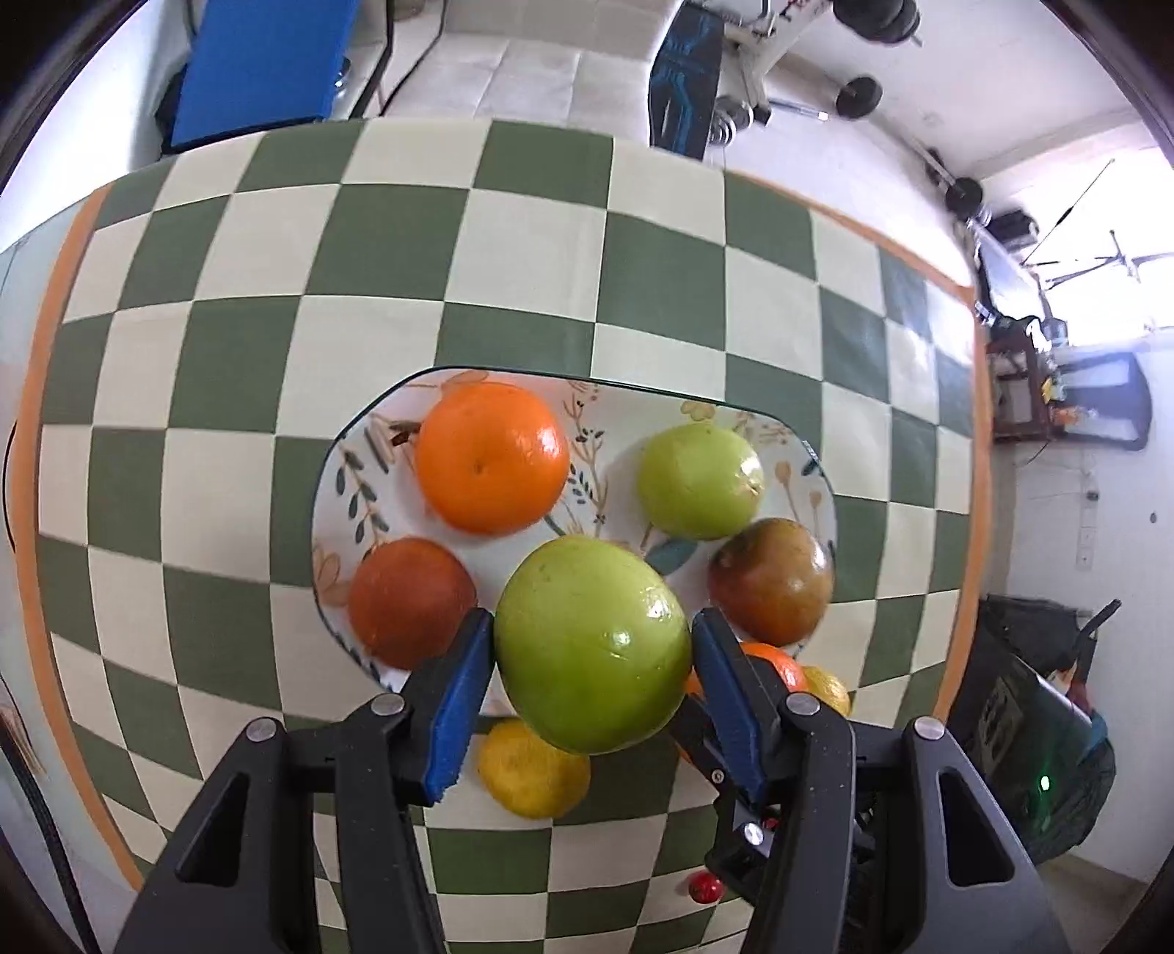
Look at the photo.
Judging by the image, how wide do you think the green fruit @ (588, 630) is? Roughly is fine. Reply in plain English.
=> roughly 5 centimetres
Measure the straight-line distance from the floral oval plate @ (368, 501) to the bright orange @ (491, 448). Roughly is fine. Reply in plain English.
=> My estimate is 7 centimetres.
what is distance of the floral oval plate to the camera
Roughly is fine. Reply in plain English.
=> The depth is 18 centimetres.
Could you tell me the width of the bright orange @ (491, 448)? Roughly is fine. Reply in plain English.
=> Close to 6 centimetres.
